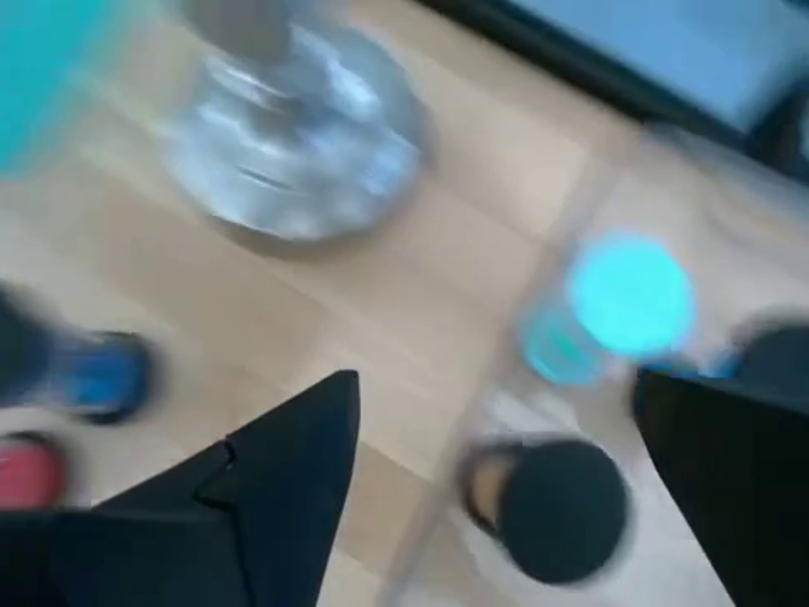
Depth-wise, along the approach, the teal cylinder at 616,304 lies in front of the fingers by 87 mm.
Relative to the end effector, the teal cylinder at 616,304 falls on the right.
